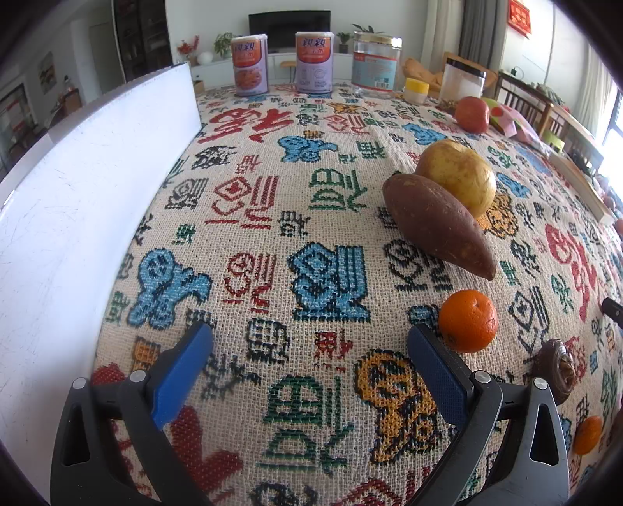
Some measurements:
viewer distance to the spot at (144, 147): 15.5 centimeters.
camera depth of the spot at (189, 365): 8.3 centimeters.
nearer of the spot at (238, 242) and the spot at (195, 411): The spot at (195, 411).
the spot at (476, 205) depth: 13.3 centimeters.
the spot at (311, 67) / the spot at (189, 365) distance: 43.0 centimeters.
